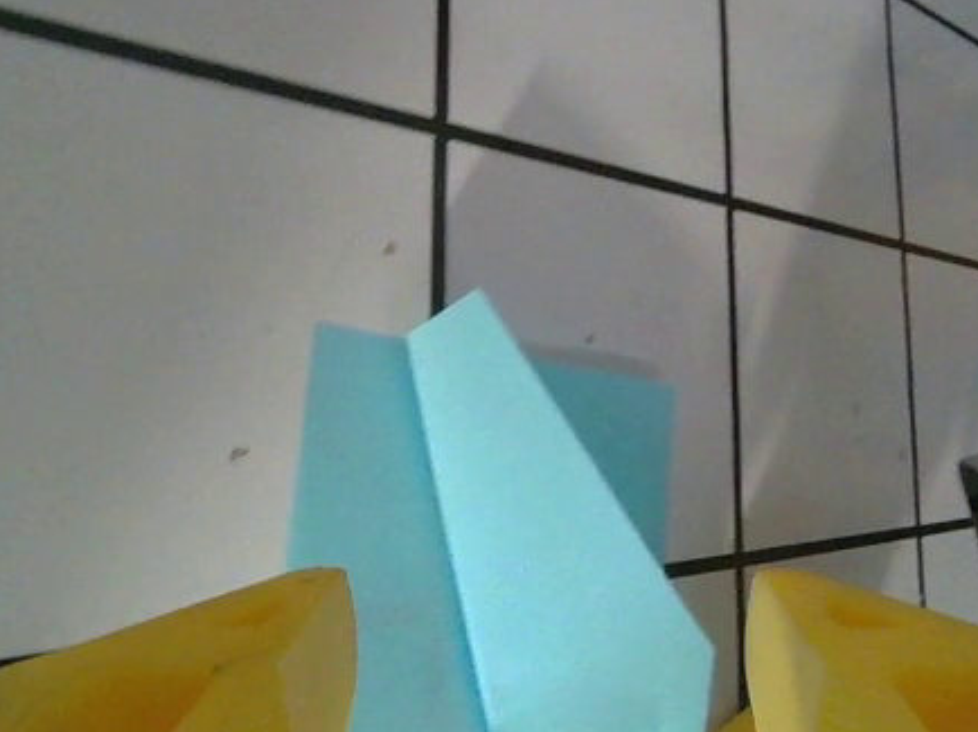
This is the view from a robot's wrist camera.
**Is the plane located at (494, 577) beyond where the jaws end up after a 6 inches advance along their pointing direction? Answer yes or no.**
no

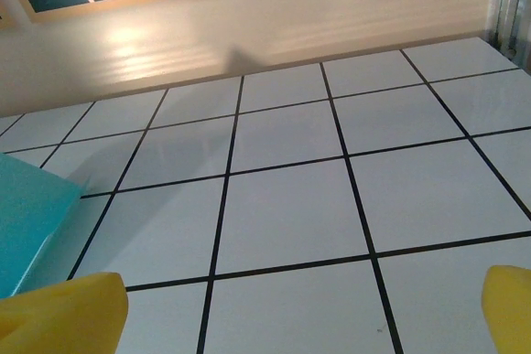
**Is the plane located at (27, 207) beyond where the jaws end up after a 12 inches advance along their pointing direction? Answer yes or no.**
no

